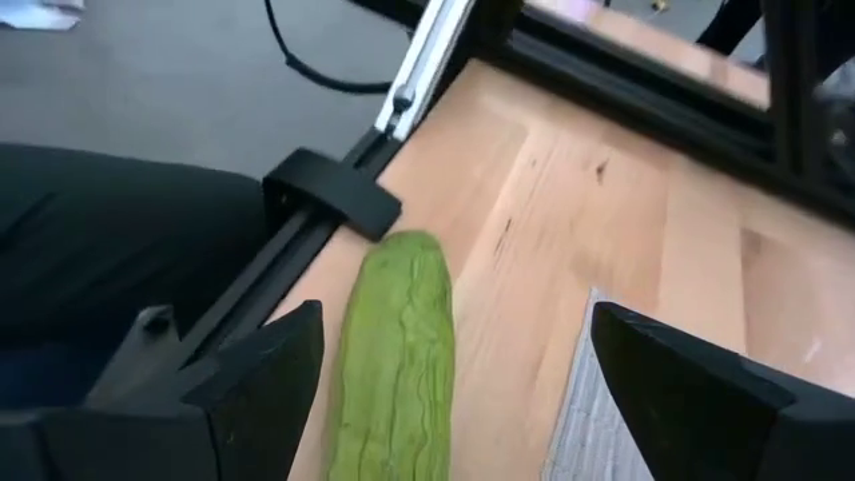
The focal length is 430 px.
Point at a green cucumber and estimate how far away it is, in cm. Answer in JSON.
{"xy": [390, 409], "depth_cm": 12.0}
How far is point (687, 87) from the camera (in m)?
0.306
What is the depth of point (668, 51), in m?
0.377
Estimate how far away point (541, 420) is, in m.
0.164
